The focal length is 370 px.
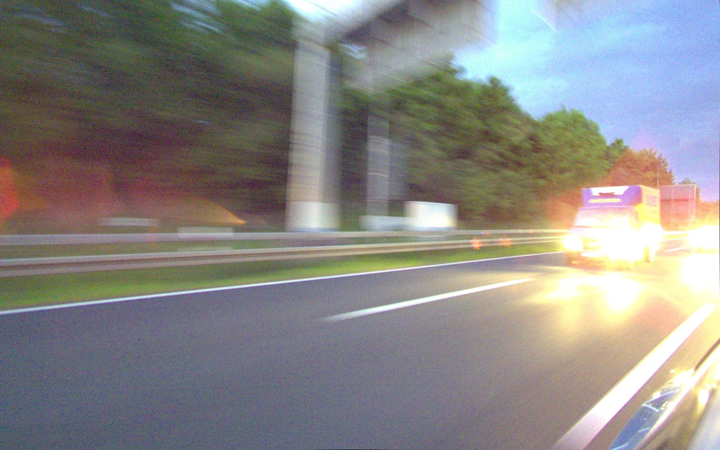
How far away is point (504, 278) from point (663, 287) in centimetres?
348

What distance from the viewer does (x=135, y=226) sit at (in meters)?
12.0

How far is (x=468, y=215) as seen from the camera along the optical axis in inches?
961

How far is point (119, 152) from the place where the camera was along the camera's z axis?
42.4 ft

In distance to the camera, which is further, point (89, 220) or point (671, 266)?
point (671, 266)

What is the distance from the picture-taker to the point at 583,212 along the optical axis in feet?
47.8

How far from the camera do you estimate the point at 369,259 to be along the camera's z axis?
1263 cm

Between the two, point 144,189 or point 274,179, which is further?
point 274,179

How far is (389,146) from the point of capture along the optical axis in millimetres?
16383

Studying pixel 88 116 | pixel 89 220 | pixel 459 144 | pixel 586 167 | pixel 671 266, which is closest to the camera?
pixel 88 116

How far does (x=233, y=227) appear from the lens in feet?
46.9

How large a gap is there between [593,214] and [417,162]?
10.2m

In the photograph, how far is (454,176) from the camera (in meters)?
26.1

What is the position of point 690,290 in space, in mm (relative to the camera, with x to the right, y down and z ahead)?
(7535, 1511, 8356)

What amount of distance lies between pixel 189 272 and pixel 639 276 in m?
12.7

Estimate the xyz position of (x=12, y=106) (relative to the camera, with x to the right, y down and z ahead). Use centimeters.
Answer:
(-948, -303, 1030)

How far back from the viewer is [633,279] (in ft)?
32.7

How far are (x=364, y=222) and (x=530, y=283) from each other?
1005 cm

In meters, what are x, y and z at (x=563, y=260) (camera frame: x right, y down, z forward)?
(8.36, 1.54, 14.94)

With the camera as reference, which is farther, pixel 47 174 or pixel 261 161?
pixel 261 161

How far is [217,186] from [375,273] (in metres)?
7.81

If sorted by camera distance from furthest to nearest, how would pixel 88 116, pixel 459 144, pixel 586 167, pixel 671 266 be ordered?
pixel 586 167, pixel 459 144, pixel 671 266, pixel 88 116

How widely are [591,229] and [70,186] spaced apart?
18.0 m
